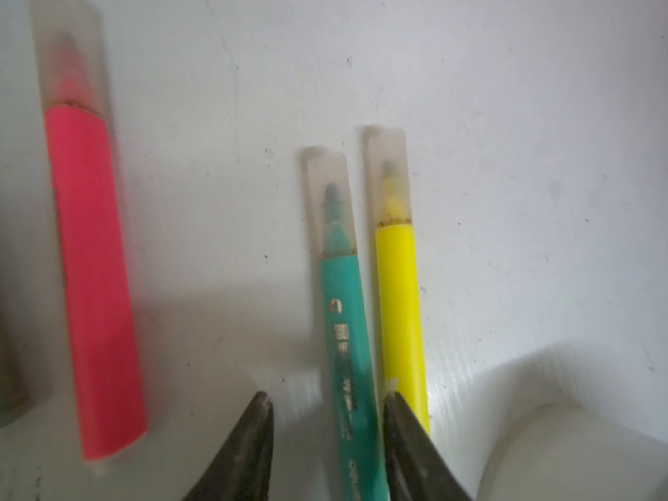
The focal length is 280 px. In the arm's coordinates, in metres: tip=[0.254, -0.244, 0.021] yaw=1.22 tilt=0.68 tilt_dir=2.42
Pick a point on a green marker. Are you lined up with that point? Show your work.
Green marker: pixel (334, 230)
Where the gripper would land if it went straight down: (318, 400)
Gap right in the picture ≈ 0.005 m
Gap up in the picture ≈ 0.059 m
Picture right, in the arm's axes = (cos(yaw), sin(yaw)) = (cos(1.22), sin(1.22)) = (0.344, 0.939)
Picture up, in the arm's axes = (-sin(yaw), cos(yaw)) = (-0.939, 0.344)
Move = gap right · picture right + gap up · picture up = 0.005 · (0.344, 0.939) + 0.059 · (-0.939, 0.344) = (-0.054, 0.025) m
New position = tip + move = (0.254, -0.244) + (-0.054, 0.025) = (0.200, -0.219) m
Distance to move = √((-0.054)² + 0.025²) = 0.060 m
Lined up (within 0.02 m)? 0.060 ≥ 0.02, so no
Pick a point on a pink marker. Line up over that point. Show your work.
Pink marker: pixel (111, 413)
Where the gripper would land if it went straight down: (318, 400)
Gap right in the picture ≈ -0.063 m
Gap up in the picture ≈ 0.006 m, ignoring height (the point only appears below the landing spot because of the viewpoint)
Picture right, in the arm's axes = (cos(yaw), sin(yaw)) = (cos(1.22), sin(1.22)) = (0.344, 0.939)
Picture up, in the arm's axes = (-sin(yaw), cos(yaw)) = (-0.939, 0.344)
Move = gap right · picture right + gap up · picture up = -0.063 · (0.344, 0.939) + 0.006 · (-0.939, 0.344) = (-0.027, -0.057) m
New position = tip + move = (0.254, -0.244) + (-0.027, -0.057) = (0.227, -0.301) m
Distance to move = √((-0.027)² + (-0.057)²) = 0.063 m
Lined up to begin with (within 0.02 m)? 0.063 ≥ 0.02, so no
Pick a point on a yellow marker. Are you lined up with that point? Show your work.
Yellow marker: pixel (387, 157)
Where the gripper would land if it went straight down: (318, 400)
Gap right in the picture ≈ 0.030 m
Gap up in the picture ≈ 0.091 m
Picture right, in the arm's axes = (cos(yaw), sin(yaw)) = (cos(1.22), sin(1.22)) = (0.344, 0.939)
Picture up, in the arm's axes = (-sin(yaw), cos(yaw)) = (-0.939, 0.344)
Move = gap right · picture right + gap up · picture up = 0.030 · (0.344, 0.939) + 0.091 · (-0.939, 0.344) = (-0.075, 0.059) m
New position = tip + move = (0.254, -0.244) + (-0.075, 0.059) = (0.179, -0.185) m
Distance to move = √((-0.075)² + 0.059²) = 0.095 m
Lined up (within 0.02 m)? 0.095 ≥ 0.02, so no
